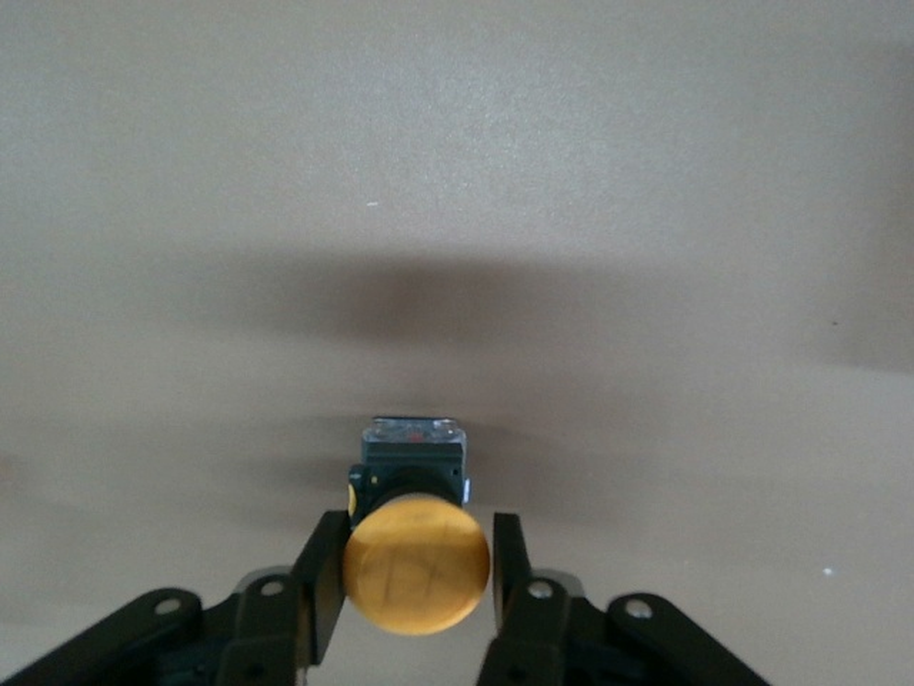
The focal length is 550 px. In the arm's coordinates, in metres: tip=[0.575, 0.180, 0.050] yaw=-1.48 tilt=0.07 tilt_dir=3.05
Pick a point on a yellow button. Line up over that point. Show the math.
Yellow button: at (416, 563)
Where the gripper would land: (424, 546)
Error right in the picture ≈ 0.000 m
Error up in the picture ≈ 0.014 m, after correcting for the viewing angle (in raw pixels, the point is below the landing spot)
Picture right, in the arm's axes = (cos(yaw), sin(yaw)) = (cos(-1.48), sin(-1.48)) = (0.091, -0.996)
Picture up, in the arm's axes = (-sin(yaw), cos(yaw)) = (0.996, 0.091)
Move = error right × picture right + error up × picture up = 0.000 × (0.091, -0.996) + 0.014 × (0.996, 0.091) = (0.014, 0.001) m
Target = tip + move = (0.575, 0.180) + (0.014, 0.001) = (0.589, 0.181) m
Length of the move = √(0.014² + 0.001²) = 0.014 m
Lined up to begin with (within 0.02 m)? 0.014 < 0.02, so yes
